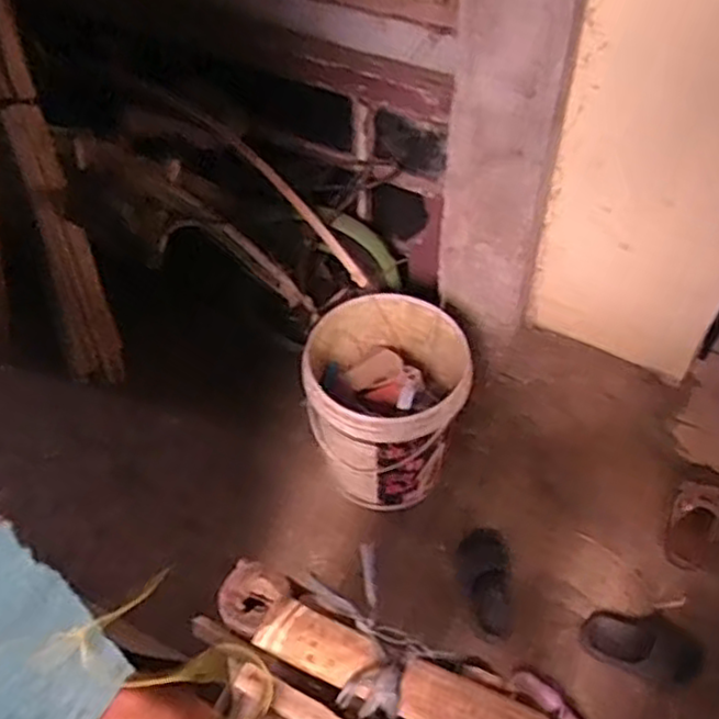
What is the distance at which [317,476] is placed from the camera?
1.711 m

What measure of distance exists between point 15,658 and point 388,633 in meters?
0.338

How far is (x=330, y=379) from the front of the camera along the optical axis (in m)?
1.458

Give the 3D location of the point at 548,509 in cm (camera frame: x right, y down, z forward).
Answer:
(41.0, 32.7, 164.5)

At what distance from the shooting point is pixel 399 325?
5.140 feet

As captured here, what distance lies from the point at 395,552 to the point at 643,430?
63.4 cm

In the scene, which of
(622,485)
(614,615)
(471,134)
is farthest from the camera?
(622,485)

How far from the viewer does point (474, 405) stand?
1.786 metres

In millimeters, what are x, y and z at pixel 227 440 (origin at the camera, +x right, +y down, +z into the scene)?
(-313, 194, 1839)

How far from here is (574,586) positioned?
1.533 m

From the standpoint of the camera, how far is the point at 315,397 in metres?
1.416

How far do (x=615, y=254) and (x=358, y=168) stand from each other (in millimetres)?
573

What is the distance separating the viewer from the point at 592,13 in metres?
1.281

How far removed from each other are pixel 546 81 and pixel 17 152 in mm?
1089

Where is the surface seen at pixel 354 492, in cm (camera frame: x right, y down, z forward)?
(-1.1, 28.3, 162.6)

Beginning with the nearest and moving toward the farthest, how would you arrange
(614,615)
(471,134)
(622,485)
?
(471,134), (614,615), (622,485)

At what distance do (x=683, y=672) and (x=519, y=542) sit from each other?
0.391 meters

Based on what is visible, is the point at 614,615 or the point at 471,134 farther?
the point at 614,615

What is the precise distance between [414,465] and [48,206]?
96.1cm

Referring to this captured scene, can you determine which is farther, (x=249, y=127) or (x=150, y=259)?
(x=150, y=259)

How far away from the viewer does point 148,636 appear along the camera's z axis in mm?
1463

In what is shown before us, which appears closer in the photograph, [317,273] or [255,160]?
[255,160]

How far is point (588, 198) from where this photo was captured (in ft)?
5.101
